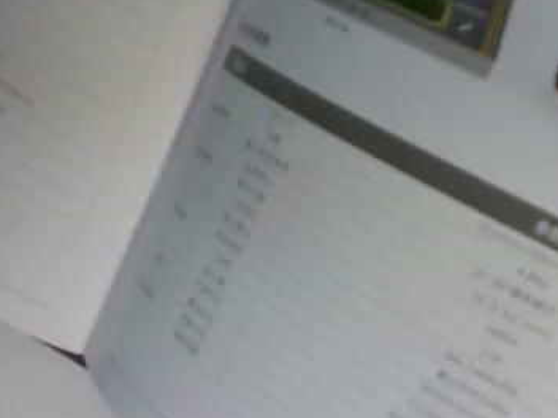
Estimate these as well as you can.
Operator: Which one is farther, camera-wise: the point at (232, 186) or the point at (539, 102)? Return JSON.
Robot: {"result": "point at (232, 186)"}
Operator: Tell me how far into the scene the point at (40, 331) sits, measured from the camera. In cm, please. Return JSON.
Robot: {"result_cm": 33.2}
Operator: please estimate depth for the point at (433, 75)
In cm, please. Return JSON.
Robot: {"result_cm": 24.6}
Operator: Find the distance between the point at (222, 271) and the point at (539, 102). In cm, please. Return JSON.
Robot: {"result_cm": 10.5}
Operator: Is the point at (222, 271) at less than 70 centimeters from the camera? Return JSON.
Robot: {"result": true}
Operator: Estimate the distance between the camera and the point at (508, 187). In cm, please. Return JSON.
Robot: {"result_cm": 23.5}
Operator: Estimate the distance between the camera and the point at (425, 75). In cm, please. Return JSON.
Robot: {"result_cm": 24.7}
